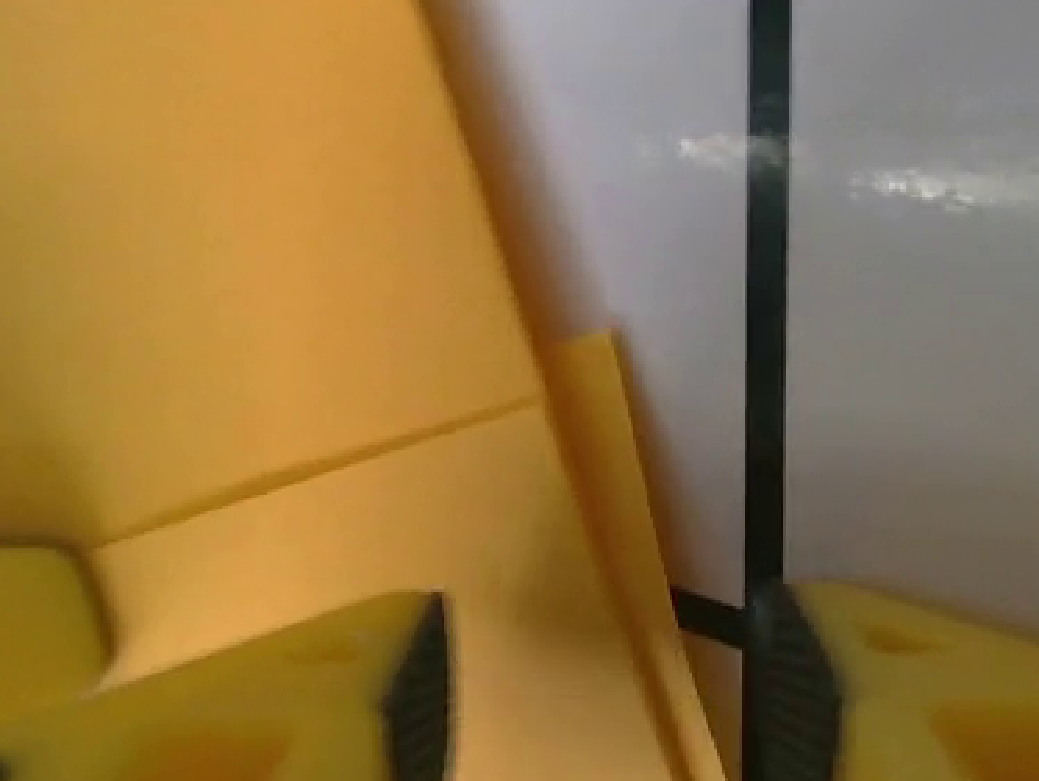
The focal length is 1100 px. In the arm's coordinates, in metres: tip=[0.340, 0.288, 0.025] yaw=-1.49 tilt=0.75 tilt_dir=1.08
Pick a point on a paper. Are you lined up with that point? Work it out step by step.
Paper: pixel (65, 118)
Going straight down, the gripper lands at: (693, 595)
Gap right in the picture: about -0.074 m
Gap up in the picture: about 0.046 m
Picture right, in the arm's axes = (cos(yaw), sin(yaw)) = (cos(-1.49), sin(-1.49)) = (0.081, -0.997)
Picture up, in the arm's axes = (-sin(yaw), cos(yaw)) = (0.997, 0.081)
Move = gap right * picture right + gap up * picture up = -0.074 * (0.081, -0.997) + 0.046 * (0.997, 0.081) = (0.040, 0.078) m
Target = tip + move = (0.340, 0.288) + (0.040, 0.078) = (0.380, 0.366) m
Length of the move = sqrt(0.040^2 + 0.078^2) = 0.088 m
Lined up (within 0.02 m)? 0.088 >= 0.02, so no
